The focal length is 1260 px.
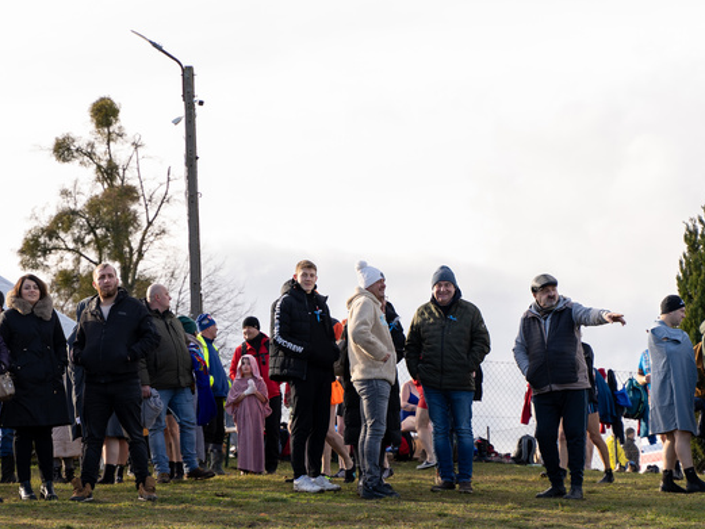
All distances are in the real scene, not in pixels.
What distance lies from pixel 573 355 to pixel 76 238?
30058mm

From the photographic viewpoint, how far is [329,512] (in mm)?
9806

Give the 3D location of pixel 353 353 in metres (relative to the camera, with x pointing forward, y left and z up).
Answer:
(11.18, -0.01, -0.79)

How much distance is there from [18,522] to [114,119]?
108 feet

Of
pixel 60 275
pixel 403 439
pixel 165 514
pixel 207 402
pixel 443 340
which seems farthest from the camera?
pixel 60 275

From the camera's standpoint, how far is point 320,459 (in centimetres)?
1177

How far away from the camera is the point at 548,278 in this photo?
38.3ft

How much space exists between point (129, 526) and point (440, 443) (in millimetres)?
3765

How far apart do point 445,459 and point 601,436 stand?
3296 millimetres

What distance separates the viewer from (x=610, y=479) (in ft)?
45.9

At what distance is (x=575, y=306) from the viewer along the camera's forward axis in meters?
11.5

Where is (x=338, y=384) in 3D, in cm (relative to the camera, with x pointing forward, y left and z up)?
(1493, 16, -143)

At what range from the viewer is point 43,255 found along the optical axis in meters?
39.6

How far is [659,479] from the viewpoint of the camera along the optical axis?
1512cm

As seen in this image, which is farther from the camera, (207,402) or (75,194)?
(75,194)

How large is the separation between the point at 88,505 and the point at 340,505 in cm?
207

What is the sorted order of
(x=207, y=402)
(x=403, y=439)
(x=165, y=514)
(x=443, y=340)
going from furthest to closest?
(x=403, y=439) → (x=207, y=402) → (x=443, y=340) → (x=165, y=514)

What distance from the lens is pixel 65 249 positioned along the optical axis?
3960cm

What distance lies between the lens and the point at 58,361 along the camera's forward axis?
10.8 meters

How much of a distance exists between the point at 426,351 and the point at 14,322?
3714 mm

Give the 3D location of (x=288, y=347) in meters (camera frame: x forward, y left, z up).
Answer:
(11.03, 0.56, -0.72)

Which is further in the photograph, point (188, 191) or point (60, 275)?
point (60, 275)

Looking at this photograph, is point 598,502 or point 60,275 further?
point 60,275
